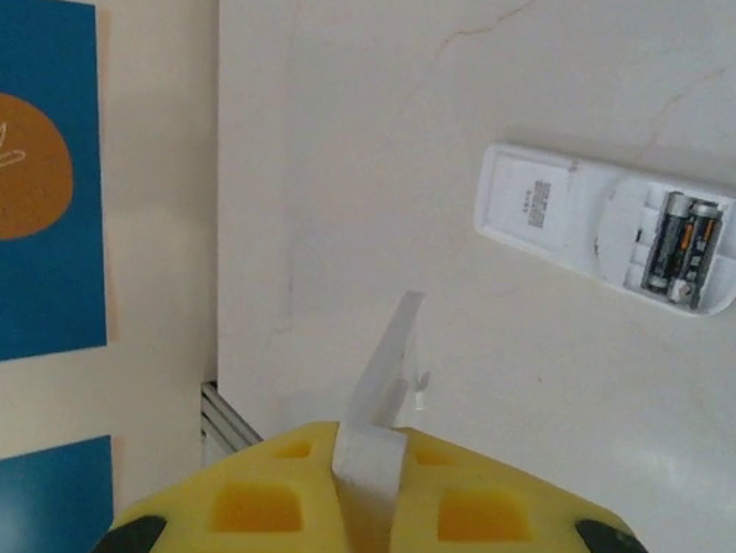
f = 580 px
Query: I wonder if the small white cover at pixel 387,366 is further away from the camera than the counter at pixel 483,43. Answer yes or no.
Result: No.
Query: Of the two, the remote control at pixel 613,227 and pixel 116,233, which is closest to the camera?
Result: That's the remote control at pixel 613,227.
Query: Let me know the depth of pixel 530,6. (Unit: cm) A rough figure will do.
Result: Pixel 530,6 sits about 31cm away.
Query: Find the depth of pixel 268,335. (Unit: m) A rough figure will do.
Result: Roughly 0.63m.
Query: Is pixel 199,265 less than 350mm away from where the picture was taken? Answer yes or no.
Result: No.
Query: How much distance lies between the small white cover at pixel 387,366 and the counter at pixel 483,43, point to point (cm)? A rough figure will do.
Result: Straight line: 30cm.
